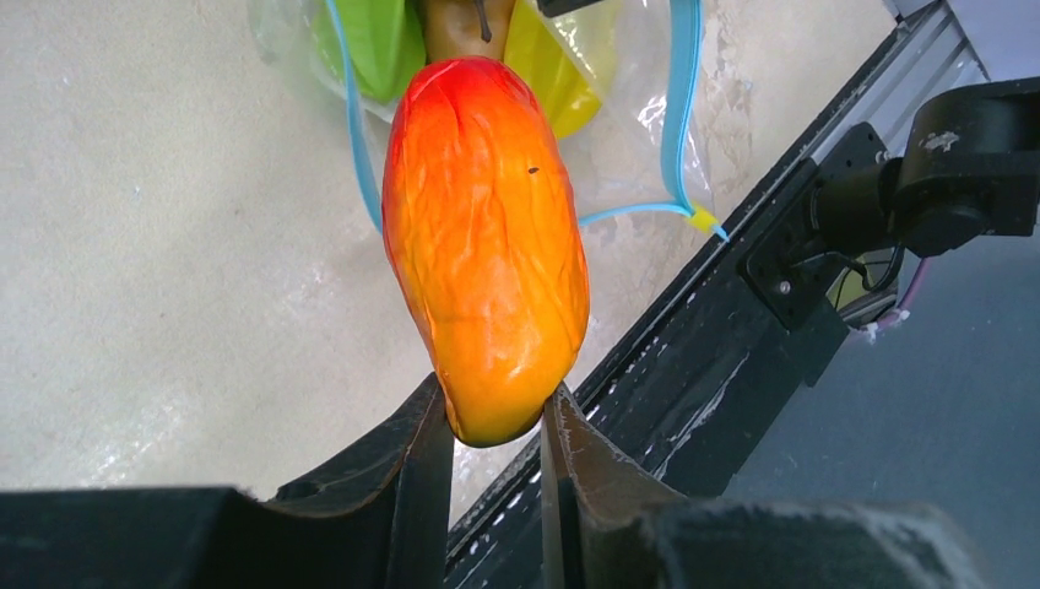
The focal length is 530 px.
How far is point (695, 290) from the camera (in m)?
0.376
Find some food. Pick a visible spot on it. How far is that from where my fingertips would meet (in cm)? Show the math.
Where the fingertips would meet: at (500, 384), depth: about 14.8 cm
Food: at (482, 242), depth: about 12.2 cm
Forward = object depth - fingertip depth = 12.2 - 14.8 = -2.6 cm
Right of the fingertips: about -0.3 cm
Down from the fingertips: about -3.7 cm
Distance = sqrt(forward^2 + right^2 + down^2) = sqrt((-2.6)^2 + (-0.3)^2 + (-3.7)^2) = 4.5 cm
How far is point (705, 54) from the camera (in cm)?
40.3
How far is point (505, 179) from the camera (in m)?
0.128
